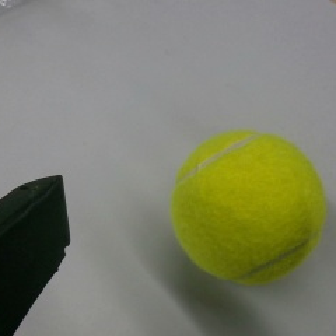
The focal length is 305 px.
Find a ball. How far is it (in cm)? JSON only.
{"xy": [250, 206], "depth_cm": 10.6}
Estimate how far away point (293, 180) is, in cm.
11.0
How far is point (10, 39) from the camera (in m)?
0.238
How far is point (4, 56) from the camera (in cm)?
23.0
